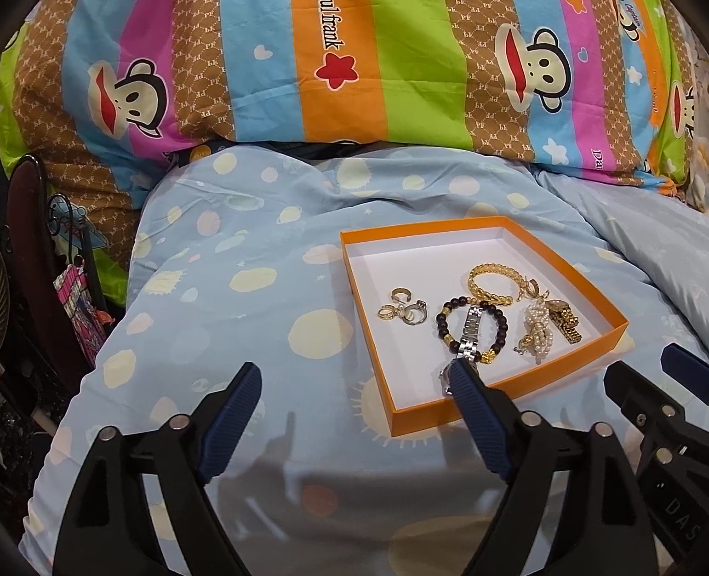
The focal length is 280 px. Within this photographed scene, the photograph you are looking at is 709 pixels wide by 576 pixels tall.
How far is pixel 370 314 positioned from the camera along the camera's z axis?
228 mm

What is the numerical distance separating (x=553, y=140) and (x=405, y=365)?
0.563 metres

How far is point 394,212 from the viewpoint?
0.346m

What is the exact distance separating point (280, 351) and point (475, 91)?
1.620 feet

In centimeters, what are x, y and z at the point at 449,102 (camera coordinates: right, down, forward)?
(16.4, -31.7, 39.0)

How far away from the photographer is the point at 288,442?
0.474 feet

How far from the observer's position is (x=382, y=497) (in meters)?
0.115

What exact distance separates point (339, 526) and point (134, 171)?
0.635m

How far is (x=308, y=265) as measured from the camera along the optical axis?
29.5 cm

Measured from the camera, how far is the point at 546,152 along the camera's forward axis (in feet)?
1.373

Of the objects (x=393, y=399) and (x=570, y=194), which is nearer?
(x=393, y=399)

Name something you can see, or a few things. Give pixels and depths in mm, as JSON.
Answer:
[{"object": "light blue duvet", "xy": [242, 309], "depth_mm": 247}]

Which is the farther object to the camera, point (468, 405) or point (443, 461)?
point (443, 461)

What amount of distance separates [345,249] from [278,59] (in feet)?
1.175

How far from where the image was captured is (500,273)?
255mm

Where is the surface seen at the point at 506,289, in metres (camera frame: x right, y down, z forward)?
(0.141, 0.002, 0.236)

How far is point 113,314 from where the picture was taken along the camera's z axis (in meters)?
0.433

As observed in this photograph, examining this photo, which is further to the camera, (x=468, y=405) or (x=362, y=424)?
(x=362, y=424)
